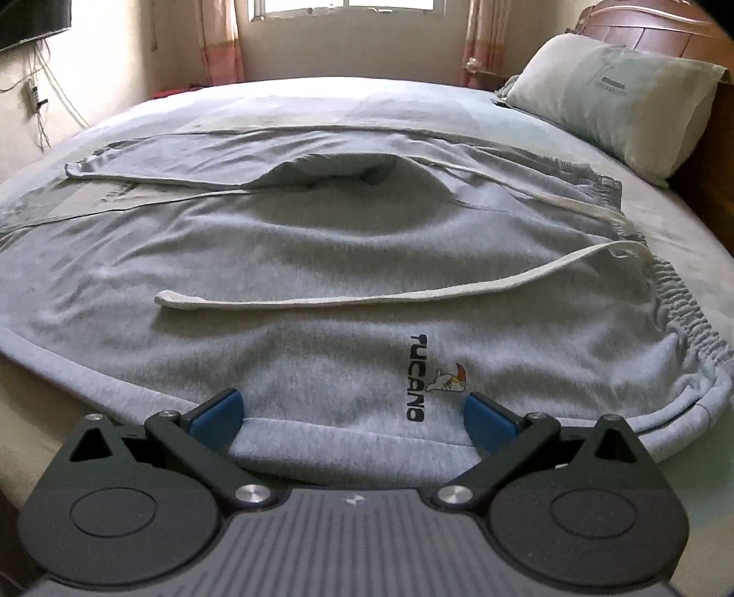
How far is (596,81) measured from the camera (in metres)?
0.527

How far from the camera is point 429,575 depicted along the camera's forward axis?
37 millimetres

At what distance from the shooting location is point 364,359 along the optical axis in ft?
0.528

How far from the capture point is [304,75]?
208.5cm

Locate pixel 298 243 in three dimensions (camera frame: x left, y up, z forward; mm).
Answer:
(46, 37, 224)

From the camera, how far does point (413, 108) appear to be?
62.4 centimetres

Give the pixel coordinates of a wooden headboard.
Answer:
[643,22]

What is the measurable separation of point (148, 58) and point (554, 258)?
9.353 feet

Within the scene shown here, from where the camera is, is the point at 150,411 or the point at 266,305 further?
the point at 266,305

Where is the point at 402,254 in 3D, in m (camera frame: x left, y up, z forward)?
(-0.023, 0.029, 0.218)

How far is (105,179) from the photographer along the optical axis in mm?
375

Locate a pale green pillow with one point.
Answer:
(619, 100)

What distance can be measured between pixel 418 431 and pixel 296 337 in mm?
75

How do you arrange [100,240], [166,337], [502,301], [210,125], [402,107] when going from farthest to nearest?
[402,107]
[210,125]
[100,240]
[502,301]
[166,337]

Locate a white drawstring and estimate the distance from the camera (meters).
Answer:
(367, 299), 0.185 meters

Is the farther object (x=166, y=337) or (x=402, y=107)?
(x=402, y=107)

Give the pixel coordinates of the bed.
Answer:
[689,220]

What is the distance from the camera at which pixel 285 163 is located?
0.272 m

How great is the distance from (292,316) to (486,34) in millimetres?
2414

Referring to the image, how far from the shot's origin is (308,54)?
198.6 centimetres

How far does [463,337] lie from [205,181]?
0.303 meters
